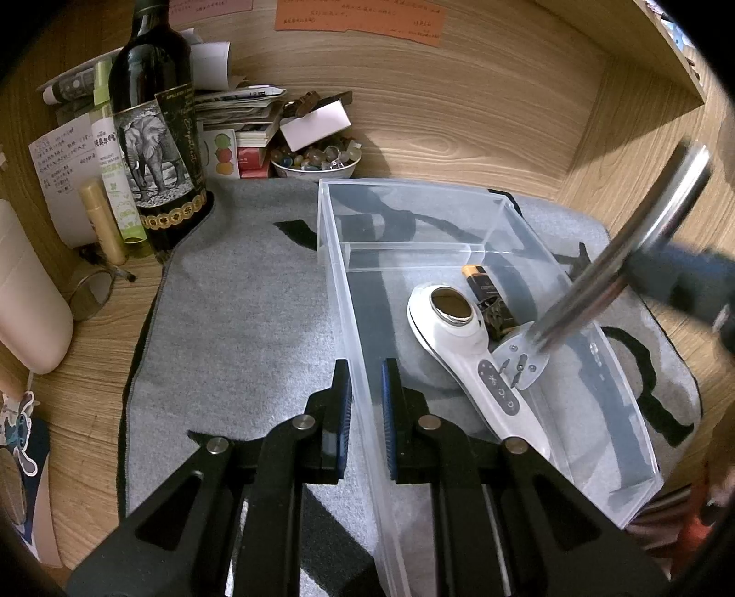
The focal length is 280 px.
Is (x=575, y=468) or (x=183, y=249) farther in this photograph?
(x=183, y=249)

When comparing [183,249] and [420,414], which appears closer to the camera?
[420,414]

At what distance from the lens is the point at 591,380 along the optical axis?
0.465 feet

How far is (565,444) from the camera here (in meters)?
0.151

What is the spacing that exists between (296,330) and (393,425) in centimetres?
12.9

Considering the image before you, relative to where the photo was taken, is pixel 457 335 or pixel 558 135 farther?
pixel 558 135

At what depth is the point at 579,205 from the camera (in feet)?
1.313

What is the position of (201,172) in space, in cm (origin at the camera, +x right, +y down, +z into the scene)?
(-14.4, -10.8, 19.7)

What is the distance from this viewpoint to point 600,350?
0.133m

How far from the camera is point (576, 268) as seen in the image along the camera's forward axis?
30.1cm

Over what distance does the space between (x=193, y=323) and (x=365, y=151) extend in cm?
31.8

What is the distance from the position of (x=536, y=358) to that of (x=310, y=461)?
158 mm

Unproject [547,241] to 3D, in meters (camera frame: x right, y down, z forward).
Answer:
(0.247, -0.077, 0.327)

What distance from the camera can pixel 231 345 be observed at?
0.582ft

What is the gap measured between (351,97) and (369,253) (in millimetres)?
213

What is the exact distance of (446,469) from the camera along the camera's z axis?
5.9cm

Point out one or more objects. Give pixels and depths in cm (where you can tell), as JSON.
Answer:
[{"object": "battery", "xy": [477, 283], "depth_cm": 23.1}, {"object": "silver cylinder", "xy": [633, 248]}, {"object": "cream cylinder", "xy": [27, 299]}, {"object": "wine bottle", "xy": [155, 137], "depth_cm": 13.4}, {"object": "white plug adapter", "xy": [521, 364], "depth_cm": 16.4}, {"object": "grey mat", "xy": [239, 299], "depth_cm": 20.3}]

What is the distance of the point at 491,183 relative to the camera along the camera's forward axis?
1.412 ft
